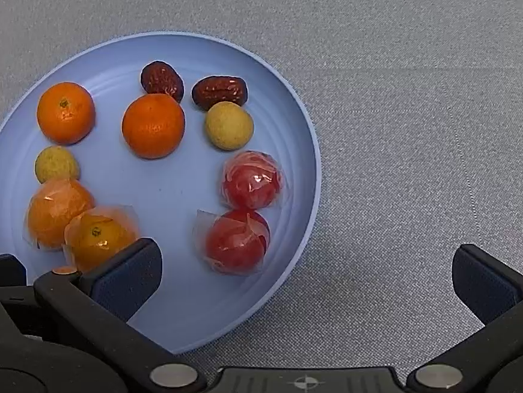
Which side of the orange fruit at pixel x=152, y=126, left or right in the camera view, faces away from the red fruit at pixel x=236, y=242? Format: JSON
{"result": "left"}
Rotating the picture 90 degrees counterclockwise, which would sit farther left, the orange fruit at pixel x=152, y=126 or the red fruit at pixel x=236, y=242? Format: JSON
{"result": "the orange fruit"}
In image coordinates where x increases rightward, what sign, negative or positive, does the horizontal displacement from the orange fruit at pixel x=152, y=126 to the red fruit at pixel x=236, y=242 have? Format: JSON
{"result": "positive"}
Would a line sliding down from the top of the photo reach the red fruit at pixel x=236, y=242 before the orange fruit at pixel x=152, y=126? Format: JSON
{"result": "no"}
